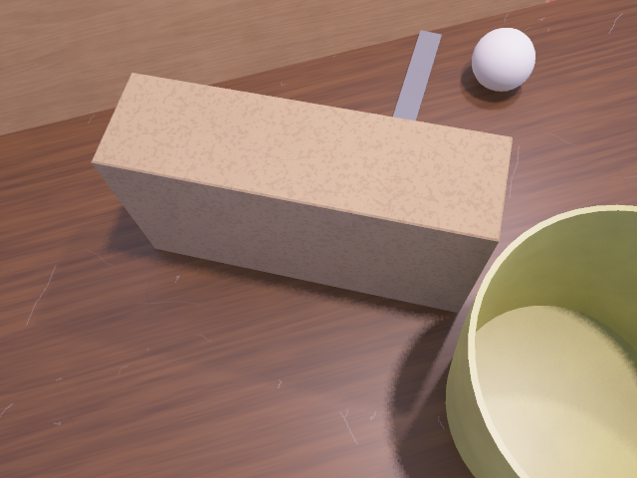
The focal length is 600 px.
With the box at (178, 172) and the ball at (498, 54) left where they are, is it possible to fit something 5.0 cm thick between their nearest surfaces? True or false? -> True
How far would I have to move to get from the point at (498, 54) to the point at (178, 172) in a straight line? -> 22.0 cm
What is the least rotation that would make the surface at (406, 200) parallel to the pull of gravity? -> 90°
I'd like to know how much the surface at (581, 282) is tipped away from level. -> 85°
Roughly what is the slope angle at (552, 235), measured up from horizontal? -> 88°
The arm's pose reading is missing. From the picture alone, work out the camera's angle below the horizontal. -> 66°
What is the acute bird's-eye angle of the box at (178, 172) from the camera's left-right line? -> 14°
